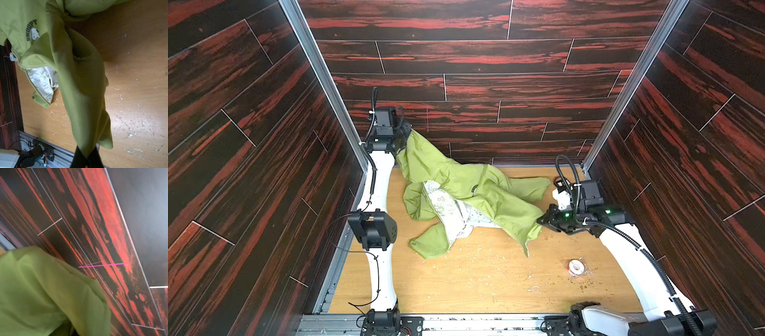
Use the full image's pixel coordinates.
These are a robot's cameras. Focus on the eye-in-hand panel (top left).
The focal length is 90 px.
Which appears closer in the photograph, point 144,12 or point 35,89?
point 144,12

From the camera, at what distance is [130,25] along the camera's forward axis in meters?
0.248

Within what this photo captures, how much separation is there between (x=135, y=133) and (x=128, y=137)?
0.027 metres

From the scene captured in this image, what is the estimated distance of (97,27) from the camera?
30.0 centimetres

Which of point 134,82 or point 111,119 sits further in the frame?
point 111,119

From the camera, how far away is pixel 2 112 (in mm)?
668

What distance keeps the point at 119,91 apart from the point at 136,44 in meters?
0.128

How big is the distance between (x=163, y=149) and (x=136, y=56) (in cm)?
23.1

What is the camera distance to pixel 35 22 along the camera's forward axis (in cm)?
25.2

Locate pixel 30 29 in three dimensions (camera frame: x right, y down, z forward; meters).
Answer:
(-0.149, -0.142, 0.263)

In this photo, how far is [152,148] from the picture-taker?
246 mm

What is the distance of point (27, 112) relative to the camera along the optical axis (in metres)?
0.639

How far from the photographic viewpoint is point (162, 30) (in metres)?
0.211

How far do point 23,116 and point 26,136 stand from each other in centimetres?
13.2

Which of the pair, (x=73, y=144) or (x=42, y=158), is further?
(x=42, y=158)

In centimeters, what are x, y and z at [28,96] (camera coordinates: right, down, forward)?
(-35.3, 7.3, 60.8)

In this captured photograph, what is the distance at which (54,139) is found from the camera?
0.494 meters
